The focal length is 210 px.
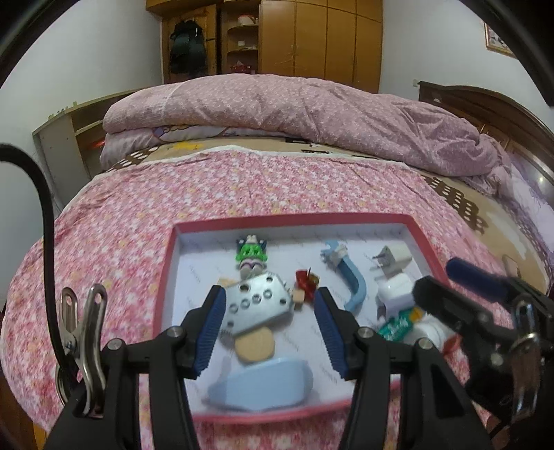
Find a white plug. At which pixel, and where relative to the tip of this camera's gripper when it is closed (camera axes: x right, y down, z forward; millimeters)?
(391, 261), offset (127, -9, 61)

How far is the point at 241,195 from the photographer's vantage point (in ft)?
1.002

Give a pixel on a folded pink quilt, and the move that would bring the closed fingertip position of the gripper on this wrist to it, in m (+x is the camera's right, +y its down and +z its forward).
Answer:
(294,114), offset (0.076, -0.389, 0.409)

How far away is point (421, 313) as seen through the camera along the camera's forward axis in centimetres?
14.2

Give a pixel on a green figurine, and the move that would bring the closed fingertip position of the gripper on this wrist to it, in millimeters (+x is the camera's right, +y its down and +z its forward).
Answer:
(251, 254), offset (-15, -18, 61)

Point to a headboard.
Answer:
[485, 107]

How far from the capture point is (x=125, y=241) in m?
0.221

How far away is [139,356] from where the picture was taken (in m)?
0.063

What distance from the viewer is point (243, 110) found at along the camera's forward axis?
53.2cm

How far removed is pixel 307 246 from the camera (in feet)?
0.735

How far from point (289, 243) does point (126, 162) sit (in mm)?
555

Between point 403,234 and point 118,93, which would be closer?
point 403,234

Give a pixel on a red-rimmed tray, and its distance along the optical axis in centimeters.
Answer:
[294,218], 21.7 centimeters

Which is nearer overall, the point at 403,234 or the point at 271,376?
the point at 271,376

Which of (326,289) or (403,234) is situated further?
(403,234)

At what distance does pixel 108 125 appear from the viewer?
522 millimetres

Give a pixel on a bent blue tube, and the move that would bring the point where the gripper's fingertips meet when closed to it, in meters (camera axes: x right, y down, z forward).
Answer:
(350, 277), offset (0.078, 0.004, 0.059)

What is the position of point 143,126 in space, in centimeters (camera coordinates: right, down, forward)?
(-41.2, -36.2, 54.1)

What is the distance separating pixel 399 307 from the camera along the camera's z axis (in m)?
0.144

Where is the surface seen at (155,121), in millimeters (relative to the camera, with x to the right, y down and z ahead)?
(-354, -363, 527)

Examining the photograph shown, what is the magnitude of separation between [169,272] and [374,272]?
0.204m

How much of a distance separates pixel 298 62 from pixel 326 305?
2.837 metres

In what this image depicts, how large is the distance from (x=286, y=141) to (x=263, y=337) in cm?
55.8
